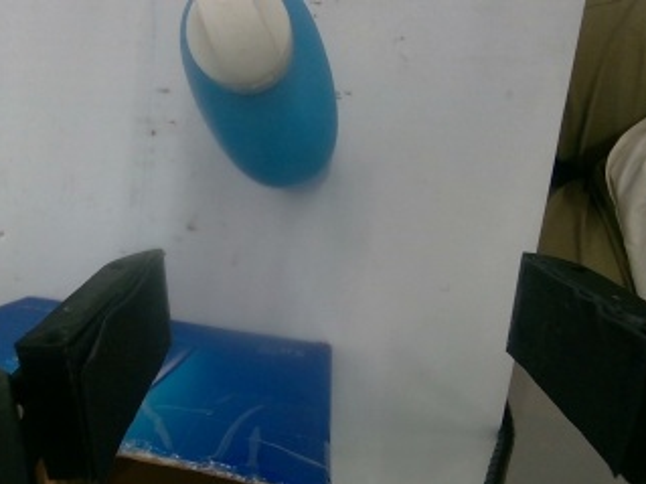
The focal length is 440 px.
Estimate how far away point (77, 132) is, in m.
0.333
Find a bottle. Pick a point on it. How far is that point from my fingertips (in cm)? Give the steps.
Where the fingertips would meet: pixel (336, 268), depth ≈ 11.2 cm
Bottle: pixel (266, 96), depth ≈ 14.7 cm
Ahead = object depth - fingertip depth = 14.7 - 11.2 = 3.5 cm
Right of the fingertips ≈ -2.0 cm
Down from the fingertips ≈ -5.6 cm
Total distance = √(ahead² + right² + down²) = √(3.5² + (-2.0)² + (-5.6)²) = 6.9 cm
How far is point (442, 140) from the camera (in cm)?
31.6
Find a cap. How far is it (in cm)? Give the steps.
Pixel: (237, 37)
Edge pixels: (189, 46), (290, 46)
Size in pixels = 290 - 189 = 101 px
Physical size ≈ 3.2 cm
Depth = focal length · physical size / size in pixels = 440 · 3.2 / 101 = 13.9 cm
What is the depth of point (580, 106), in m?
0.433
